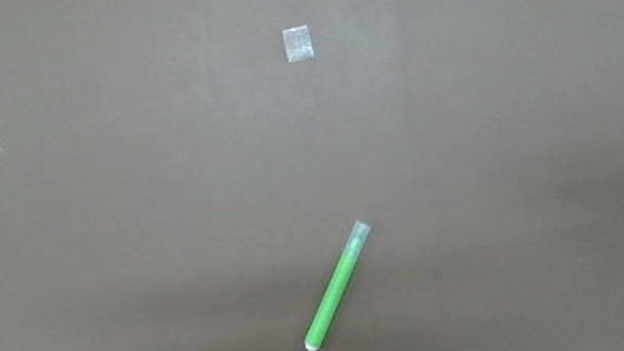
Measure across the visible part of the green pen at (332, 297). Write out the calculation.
True size ~ 13.1 cm
Opposite edges: (309, 350), (364, 224)
Apparent size = sqrt((364 - 309)**2 + (350 - 224)**2) = 137 px
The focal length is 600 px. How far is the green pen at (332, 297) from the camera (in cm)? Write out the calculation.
Distance from the camera = focal length * true size / apparent size = 600 * 13.1 / 137 = 57.4 cm
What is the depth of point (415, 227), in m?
0.568
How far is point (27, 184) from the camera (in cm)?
58.3
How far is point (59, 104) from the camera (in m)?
0.573
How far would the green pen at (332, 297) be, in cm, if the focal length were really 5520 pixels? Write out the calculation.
Distance from the camera = focal length * true size / apparent size = 5520 * 13.1 / 137 = 527.8 cm
